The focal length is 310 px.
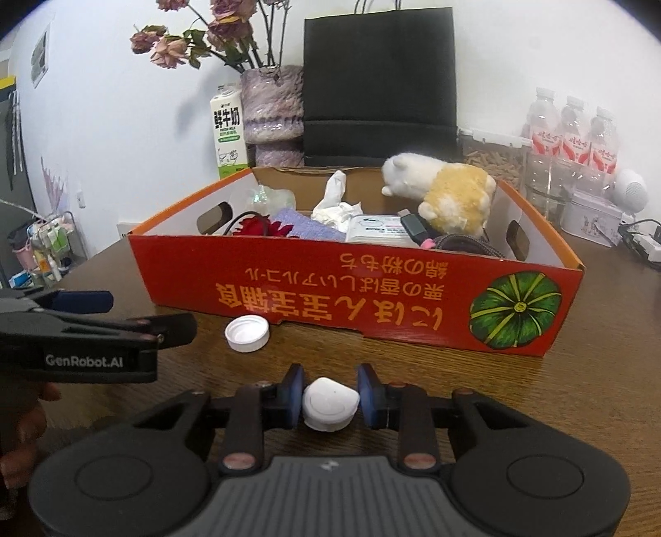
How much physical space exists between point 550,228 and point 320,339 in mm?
189

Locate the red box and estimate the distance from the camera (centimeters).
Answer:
(355, 298), 18.5 centimeters

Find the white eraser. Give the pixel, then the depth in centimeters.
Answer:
(330,405), 11.7 centimeters

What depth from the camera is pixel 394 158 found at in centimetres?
30.0

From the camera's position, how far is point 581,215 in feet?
1.116

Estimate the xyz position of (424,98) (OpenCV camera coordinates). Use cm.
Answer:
(13.7, -29.6, 37.3)

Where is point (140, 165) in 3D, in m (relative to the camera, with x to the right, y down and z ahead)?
(-0.653, -0.451, 0.830)

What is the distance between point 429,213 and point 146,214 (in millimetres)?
1063

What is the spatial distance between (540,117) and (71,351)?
0.610 metres

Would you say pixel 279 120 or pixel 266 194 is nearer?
pixel 266 194

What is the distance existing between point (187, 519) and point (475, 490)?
50 mm

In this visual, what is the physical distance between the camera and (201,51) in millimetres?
397

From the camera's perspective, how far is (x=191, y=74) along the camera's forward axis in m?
0.588

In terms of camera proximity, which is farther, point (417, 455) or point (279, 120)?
point (279, 120)

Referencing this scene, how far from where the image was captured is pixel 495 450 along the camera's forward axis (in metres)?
0.054

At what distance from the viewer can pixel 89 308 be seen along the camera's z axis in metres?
0.191

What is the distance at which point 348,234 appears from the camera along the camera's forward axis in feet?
0.807

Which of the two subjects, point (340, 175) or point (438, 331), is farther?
point (340, 175)

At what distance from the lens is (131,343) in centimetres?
11.6
